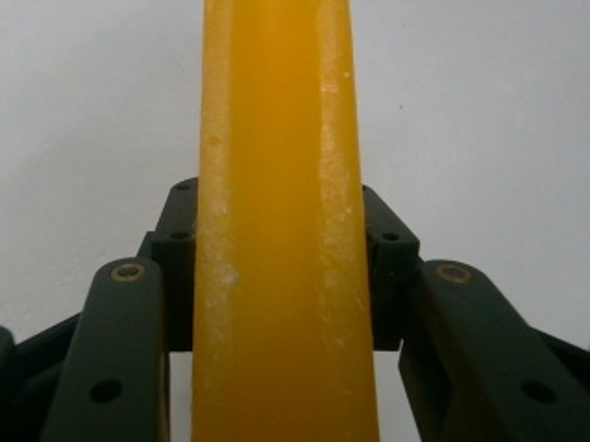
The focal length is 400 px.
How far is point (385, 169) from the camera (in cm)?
18.3
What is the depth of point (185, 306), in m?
0.085
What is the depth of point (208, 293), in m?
0.074
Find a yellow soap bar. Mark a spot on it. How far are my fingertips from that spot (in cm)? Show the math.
Where the fingertips would meet: pixel (260, 202), depth ≈ 10.8 cm
Yellow soap bar: pixel (283, 387), depth ≈ 6.8 cm
Ahead = object depth − fingertip depth = 6.8 − 10.8 = -4.0 cm
Right of the fingertips ≈ 0.2 cm
Down from the fingertips ≈ 3.3 cm
Straight-line distance = √(ahead² + right² + down²) = √((-4.0)² + 0.2² + 3.3²) = 5.2 cm
